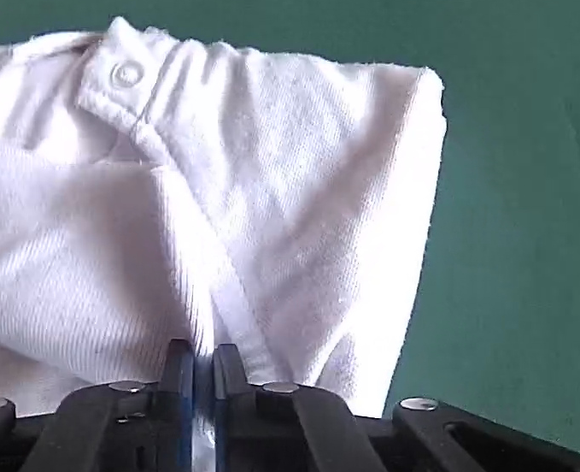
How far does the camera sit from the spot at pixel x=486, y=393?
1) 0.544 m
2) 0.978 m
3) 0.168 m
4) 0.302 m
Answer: 3) 0.168 m
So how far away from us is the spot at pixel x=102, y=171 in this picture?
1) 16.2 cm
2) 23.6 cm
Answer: 1) 16.2 cm
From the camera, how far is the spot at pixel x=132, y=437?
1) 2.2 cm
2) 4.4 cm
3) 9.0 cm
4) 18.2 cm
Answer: 3) 9.0 cm
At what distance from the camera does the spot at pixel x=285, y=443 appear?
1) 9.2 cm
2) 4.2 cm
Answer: 1) 9.2 cm
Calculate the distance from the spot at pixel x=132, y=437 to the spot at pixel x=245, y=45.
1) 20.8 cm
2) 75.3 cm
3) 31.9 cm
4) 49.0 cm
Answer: 1) 20.8 cm
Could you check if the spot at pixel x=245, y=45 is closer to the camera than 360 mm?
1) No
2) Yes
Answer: 2) Yes
